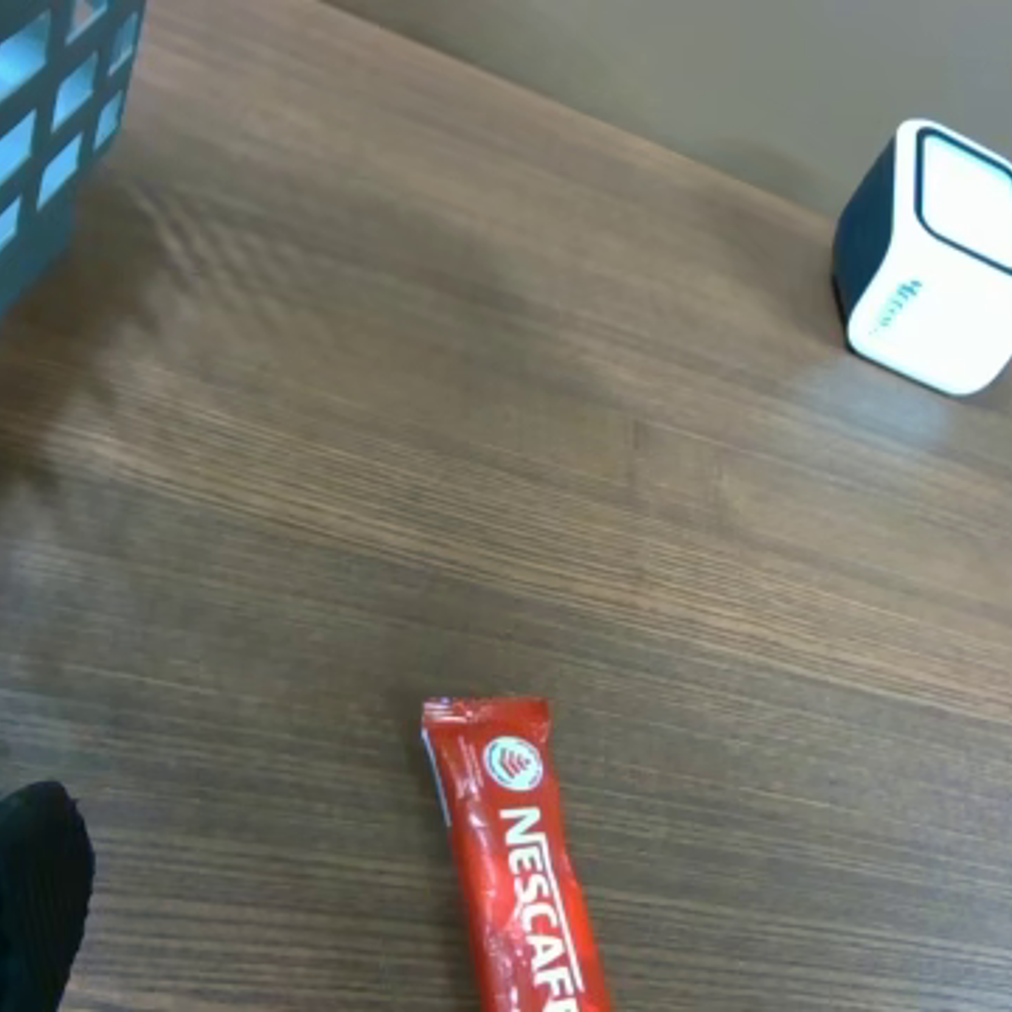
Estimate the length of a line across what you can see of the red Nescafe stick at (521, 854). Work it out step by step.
Real span ≈ 2.4 cm
Edge pixels: (460, 868), (562, 846)
Apparent span = sqrt((562 - 460)^2 + (868 - 846)^2) = 104 px
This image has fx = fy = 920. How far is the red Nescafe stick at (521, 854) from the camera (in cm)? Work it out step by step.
Depth = focal length * real span / apparent span = 920 * 2.4 / 104 = 21.2 cm
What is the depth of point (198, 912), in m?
0.182
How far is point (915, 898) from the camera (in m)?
0.256
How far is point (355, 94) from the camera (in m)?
0.445
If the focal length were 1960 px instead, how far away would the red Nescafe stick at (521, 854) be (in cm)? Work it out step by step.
Depth = focal length * real span / apparent span = 1960 * 2.4 / 104 = 45.2 cm
